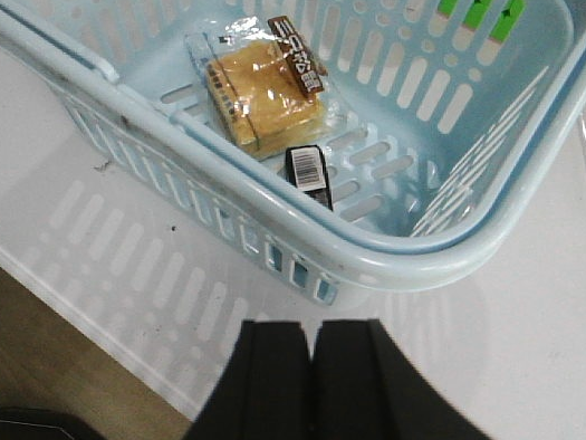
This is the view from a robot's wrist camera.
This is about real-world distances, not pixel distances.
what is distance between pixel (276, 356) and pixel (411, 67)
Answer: 343 mm
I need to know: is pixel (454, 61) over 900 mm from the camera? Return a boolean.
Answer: False
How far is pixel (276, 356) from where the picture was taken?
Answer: 99 mm
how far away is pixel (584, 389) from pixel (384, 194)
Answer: 194 mm
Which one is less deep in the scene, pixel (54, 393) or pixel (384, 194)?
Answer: Pixel (384, 194)
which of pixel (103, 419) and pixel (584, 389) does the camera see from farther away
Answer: Pixel (103, 419)
